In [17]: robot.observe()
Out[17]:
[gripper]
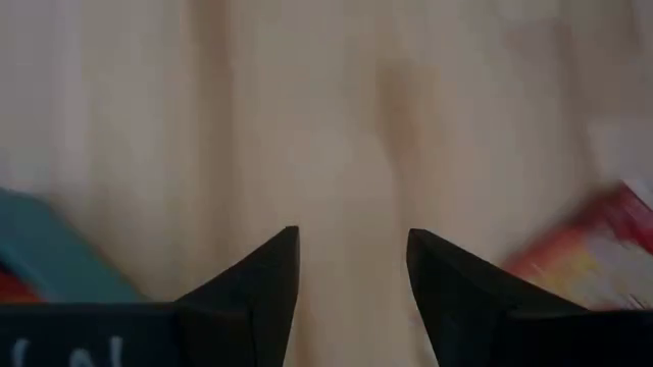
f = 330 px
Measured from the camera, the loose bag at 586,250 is 21.0 cm away.
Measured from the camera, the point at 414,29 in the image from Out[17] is 24.4 cm away.
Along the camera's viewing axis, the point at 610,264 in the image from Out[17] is 20.6 cm out.
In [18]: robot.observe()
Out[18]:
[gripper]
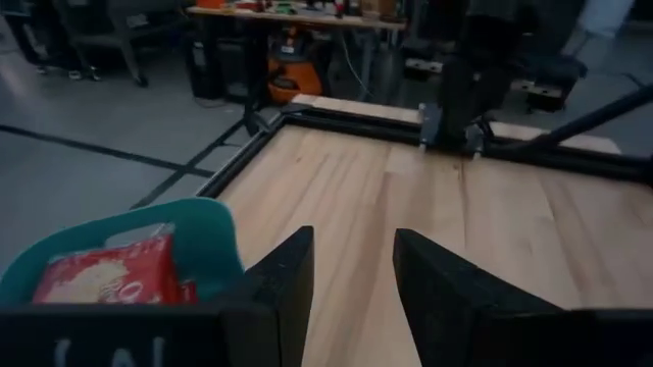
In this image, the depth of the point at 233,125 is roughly 249.7 cm.
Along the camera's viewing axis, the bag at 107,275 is 25.9 cm out.
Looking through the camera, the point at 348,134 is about 72.0 cm away.
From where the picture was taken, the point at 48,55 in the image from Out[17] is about 25.6 cm away.
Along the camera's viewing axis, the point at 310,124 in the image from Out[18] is 73.5 cm out.
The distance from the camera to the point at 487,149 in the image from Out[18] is 65.4 cm.
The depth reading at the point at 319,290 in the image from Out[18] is 38.9 cm.
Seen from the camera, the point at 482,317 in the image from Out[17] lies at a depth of 6.5 cm.
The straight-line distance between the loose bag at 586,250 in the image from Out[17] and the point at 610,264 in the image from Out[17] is 1.6 cm.
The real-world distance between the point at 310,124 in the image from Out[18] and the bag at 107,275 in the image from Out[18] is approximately 53.6 cm.
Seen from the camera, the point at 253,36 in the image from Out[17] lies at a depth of 24.9 cm.
